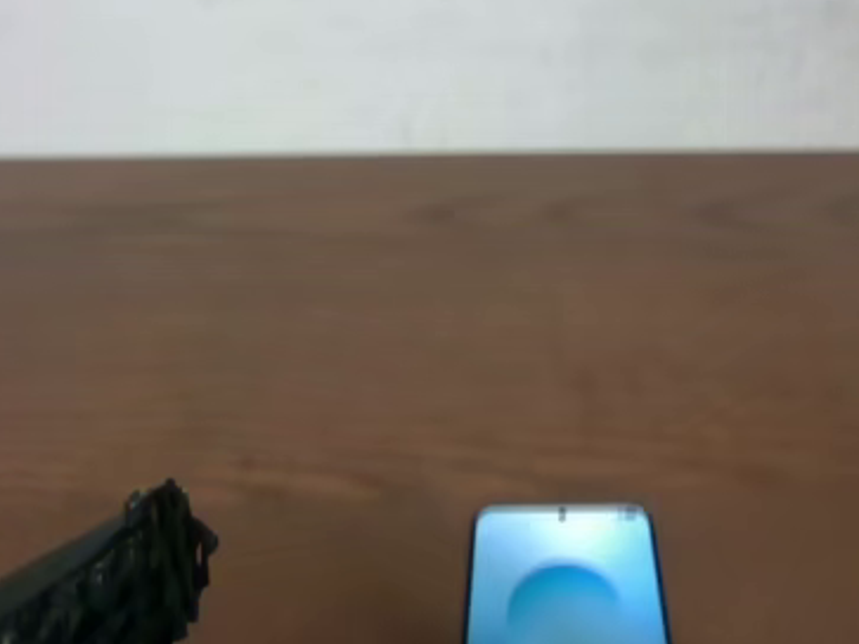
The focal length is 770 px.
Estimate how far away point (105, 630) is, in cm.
7.9
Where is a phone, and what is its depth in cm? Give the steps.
Location: (569, 642)
Edge pixels: (467, 602), (661, 602)
Size in pixels = 661 - 467 = 194 px
Actual size ≈ 7.3 cm
Depth = focal length · actual size / size in pixels = 770 · 7.3 / 194 = 29.0 cm
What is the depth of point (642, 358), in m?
0.418
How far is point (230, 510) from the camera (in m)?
0.332
